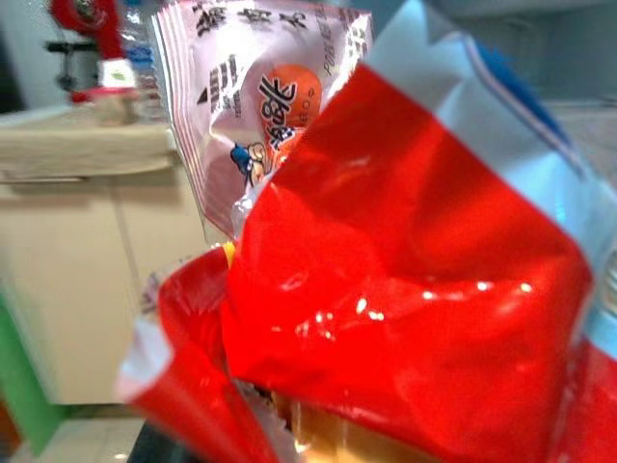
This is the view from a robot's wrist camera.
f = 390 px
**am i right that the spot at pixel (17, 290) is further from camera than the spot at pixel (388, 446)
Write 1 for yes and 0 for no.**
1

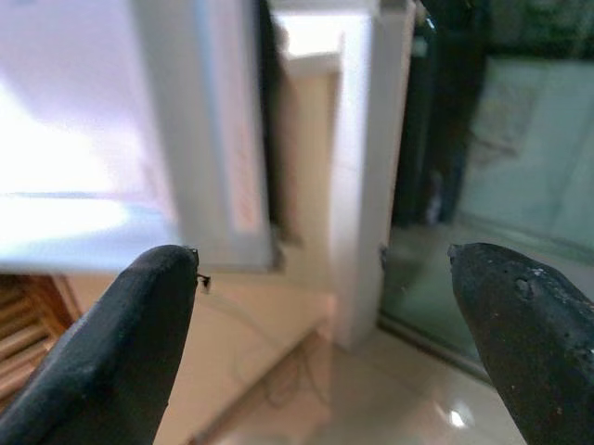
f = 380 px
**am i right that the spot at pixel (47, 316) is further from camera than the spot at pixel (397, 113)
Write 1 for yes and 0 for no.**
0

